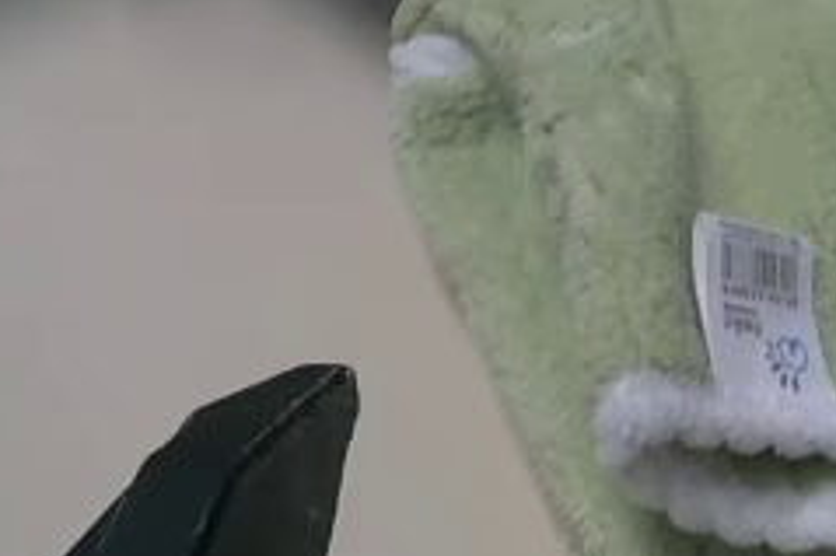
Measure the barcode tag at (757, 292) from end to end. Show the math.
Actual span ≈ 2.8 cm
Edge pixels: (748, 225), (770, 388)
Span in pixels = √((770 − 748)² + (388 − 225)²) = 164 px
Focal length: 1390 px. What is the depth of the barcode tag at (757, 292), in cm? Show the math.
Distance = focal length × actual span / span in pixels = 1390 × 2.8 / 164 = 23.7 cm
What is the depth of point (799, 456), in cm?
22.3
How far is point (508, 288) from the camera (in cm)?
25.9
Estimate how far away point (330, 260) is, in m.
0.282
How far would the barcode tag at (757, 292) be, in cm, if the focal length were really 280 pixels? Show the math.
Distance = focal length × actual span / span in pixels = 280 × 2.8 / 164 = 4.8 cm
